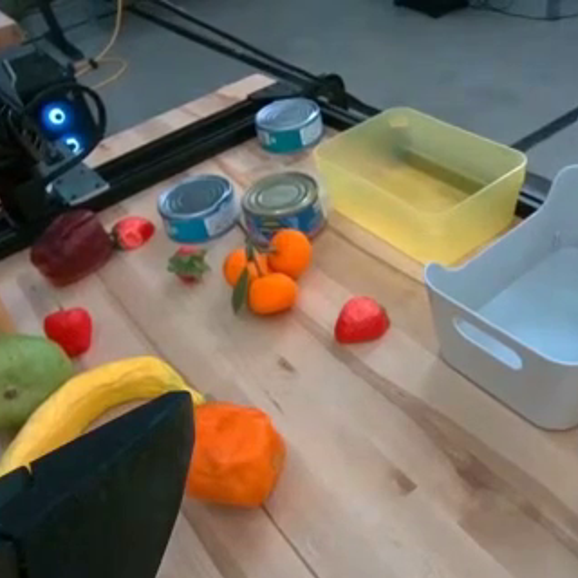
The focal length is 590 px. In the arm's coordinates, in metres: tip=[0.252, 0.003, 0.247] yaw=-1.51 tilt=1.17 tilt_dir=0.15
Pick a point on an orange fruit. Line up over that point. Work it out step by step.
Orange fruit: pixel (289, 246)
Where the gripper would land: below the image
Error right in the image: about -0.109 m
Error up in the image: about 0.368 m
Image right, in the arm's axes = (cos(yaw), sin(yaw)) = (cos(-1.51), sin(-1.51)) = (0.061, -0.998)
Image up, in the arm's axes = (-sin(yaw), cos(yaw)) = (0.998, 0.061)
Move = error right * image right + error up * image up = -0.109 * (0.061, -0.998) + 0.368 * (0.998, 0.061) = (0.361, 0.131) m
New position = tip + move = (0.252, 0.003) + (0.361, 0.131) = (0.613, 0.134) m
Distance to move = sqrt(0.361^2 + 0.131^2) = 0.384 m
Lined up before moving (within 0.02 m)? 0.384 >= 0.02, so no
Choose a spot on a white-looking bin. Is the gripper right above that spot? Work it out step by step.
White-looking bin: pixel (555, 306)
Where the gripper would land: below the image
Error right in the image: about 0.109 m
Error up in the image: about 0.291 m
Image right, in the arm's axes = (cos(yaw), sin(yaw)) = (cos(-1.51), sin(-1.51)) = (0.061, -0.998)
Image up, in the arm's axes = (-sin(yaw), cos(yaw)) = (0.998, 0.061)
Move = error right * image right + error up * image up = 0.109 * (0.061, -0.998) + 0.291 * (0.998, 0.061) = (0.297, -0.091) m
New position = tip + move = (0.252, 0.003) + (0.297, -0.091) = (0.549, -0.088) m
Distance to move = sqrt(0.297^2 + (-0.091)^2) = 0.311 m
Lined up (within 0.02 m)? 0.311 >= 0.02, so no
